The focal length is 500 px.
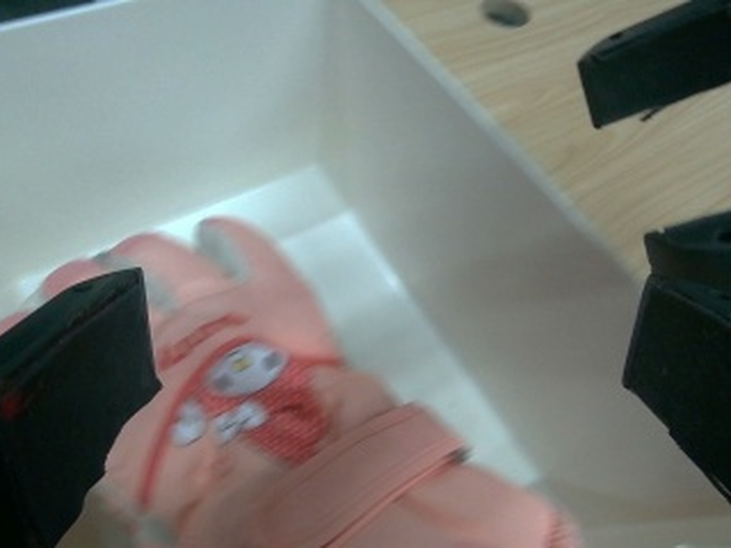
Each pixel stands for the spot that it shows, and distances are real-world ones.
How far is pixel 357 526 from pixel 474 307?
0.150m

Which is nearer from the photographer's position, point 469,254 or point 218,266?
point 218,266

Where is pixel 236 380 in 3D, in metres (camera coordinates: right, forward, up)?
(-0.041, 0.153, -0.033)

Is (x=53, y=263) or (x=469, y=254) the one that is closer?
(x=469, y=254)

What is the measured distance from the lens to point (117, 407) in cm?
7.6

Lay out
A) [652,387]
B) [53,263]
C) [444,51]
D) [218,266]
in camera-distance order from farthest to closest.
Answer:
[444,51] → [53,263] → [218,266] → [652,387]

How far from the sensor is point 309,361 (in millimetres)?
169

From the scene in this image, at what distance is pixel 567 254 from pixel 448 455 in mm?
95

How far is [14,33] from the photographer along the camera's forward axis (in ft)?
0.614

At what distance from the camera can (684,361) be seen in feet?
0.262

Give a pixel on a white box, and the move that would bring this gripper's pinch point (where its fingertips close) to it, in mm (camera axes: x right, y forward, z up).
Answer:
(453, 195), offset (37, 128, 44)

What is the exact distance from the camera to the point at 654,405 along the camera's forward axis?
0.087 meters

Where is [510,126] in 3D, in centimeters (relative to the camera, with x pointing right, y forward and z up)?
(11.4, 39.6, 11.6)

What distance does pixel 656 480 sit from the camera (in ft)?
0.663

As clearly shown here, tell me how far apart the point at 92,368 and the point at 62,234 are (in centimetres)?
24.5

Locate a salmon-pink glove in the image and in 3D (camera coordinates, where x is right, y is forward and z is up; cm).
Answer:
[293,421], at (-2.2, 15.2, -4.6)

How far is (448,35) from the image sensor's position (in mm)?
442

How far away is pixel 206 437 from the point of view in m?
0.147

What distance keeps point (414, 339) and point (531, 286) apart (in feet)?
0.297
